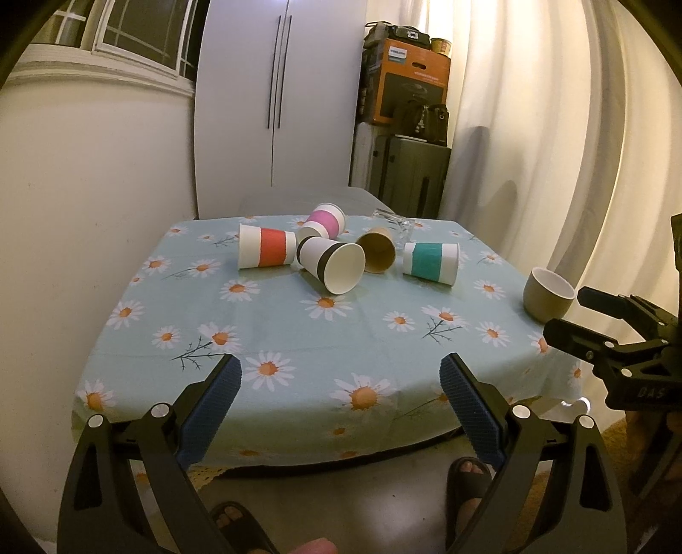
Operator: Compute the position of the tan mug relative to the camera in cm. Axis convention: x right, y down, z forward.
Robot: (32.6, 1.6, 32.8)
